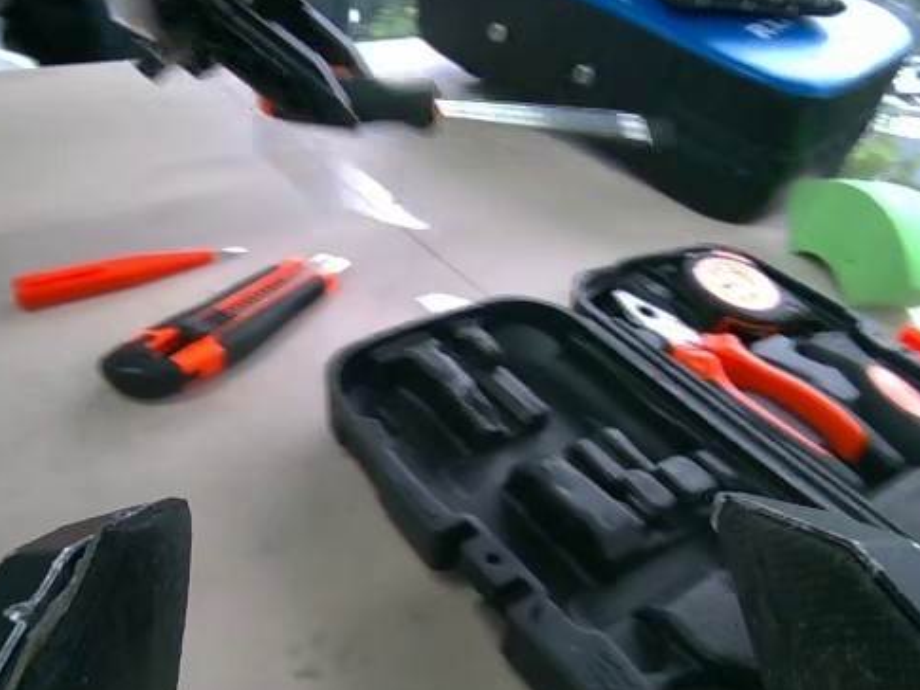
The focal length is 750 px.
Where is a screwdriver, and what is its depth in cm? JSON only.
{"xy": [90, 279], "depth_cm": 37.0}
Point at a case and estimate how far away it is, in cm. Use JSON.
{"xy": [539, 450], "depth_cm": 31.2}
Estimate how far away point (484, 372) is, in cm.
33.3
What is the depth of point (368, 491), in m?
0.303
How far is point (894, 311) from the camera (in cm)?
45.3
